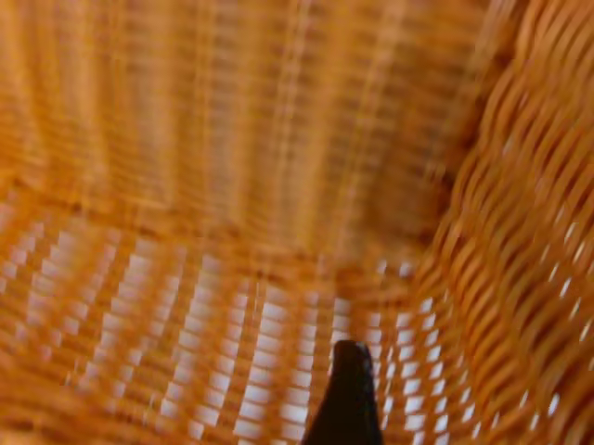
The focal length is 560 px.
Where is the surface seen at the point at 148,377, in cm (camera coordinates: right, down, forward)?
(-4.5, 4.7, 17.7)

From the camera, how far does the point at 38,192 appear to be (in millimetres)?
223

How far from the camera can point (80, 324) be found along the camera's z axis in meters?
0.189

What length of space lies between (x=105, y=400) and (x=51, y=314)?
40 millimetres

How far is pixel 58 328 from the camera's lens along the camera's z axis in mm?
187

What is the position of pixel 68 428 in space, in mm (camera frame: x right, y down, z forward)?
(-63, 57, 160)

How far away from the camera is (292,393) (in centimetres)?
17.6

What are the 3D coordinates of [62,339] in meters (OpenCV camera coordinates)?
(-0.074, 0.036, 0.184)

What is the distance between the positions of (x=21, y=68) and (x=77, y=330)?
9.3cm

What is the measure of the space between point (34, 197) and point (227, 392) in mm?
112

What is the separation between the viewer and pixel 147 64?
0.184 meters

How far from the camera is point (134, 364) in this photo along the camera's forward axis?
180 millimetres

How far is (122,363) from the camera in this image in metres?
0.180

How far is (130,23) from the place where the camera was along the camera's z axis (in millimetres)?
178

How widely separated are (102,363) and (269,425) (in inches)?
2.21

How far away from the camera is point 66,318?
0.190m
